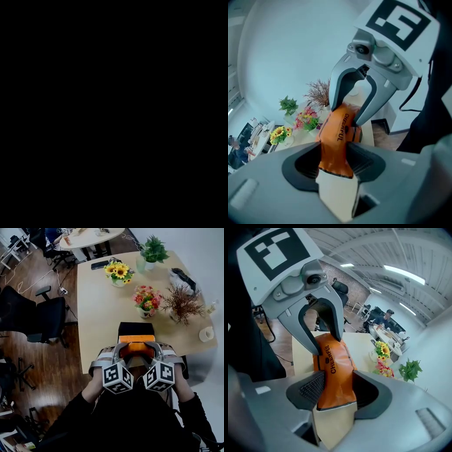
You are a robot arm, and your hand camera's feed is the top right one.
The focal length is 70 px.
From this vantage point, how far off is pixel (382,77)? 2.8 inches
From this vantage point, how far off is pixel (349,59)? 3.3 inches
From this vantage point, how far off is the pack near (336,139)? 4.1 inches
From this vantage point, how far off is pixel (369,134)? 12.3 inches
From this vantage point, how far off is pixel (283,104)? 21.0 inches
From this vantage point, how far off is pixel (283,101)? 21.4 inches
